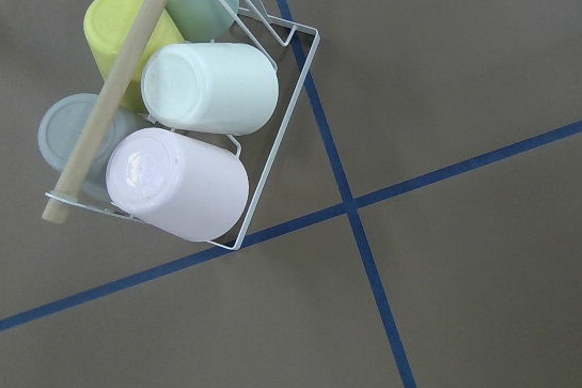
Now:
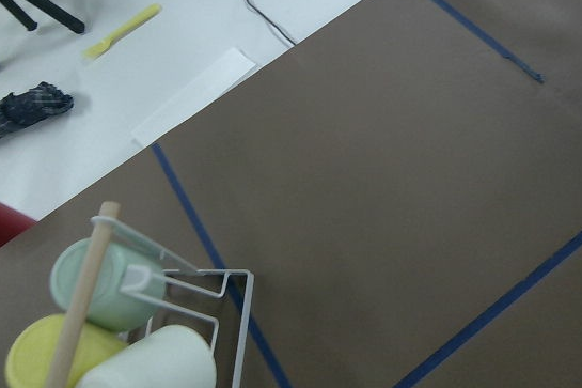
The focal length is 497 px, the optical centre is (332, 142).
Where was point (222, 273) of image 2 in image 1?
[290, 25]
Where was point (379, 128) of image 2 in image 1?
out of view
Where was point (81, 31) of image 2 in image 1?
out of view
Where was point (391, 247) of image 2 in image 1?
[469, 48]
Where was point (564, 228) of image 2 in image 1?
out of view
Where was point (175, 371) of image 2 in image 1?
[246, 77]
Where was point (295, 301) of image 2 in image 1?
[356, 72]
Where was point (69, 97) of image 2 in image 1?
out of view
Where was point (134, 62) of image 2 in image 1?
out of view
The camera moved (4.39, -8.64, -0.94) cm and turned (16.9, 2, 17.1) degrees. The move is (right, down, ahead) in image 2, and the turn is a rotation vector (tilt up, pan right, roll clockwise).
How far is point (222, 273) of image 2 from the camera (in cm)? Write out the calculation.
Match in image 1: (290, 25)
Lens distortion: small
With the camera's turn undone = (290, 25) rotated by (-16.9, -2, -17.1) degrees = (263, 191)
Shift in y = 191 - 273 = -82 px
Pixels from centre = 191 - 142 = 49 px
Depth = (focal length × move down - pixels from centre × move ahead) / shift = (497 × (-8.64) - 49 × (-0.94)) / (-82) = (-4294.08 - (-46.06)) / (-82) = -4248.02 / (-82) = 51.8 cm
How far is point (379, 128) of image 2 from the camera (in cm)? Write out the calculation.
Match in image 1: out of view, so can't triangulate
Depth ≈ 57.0 cm
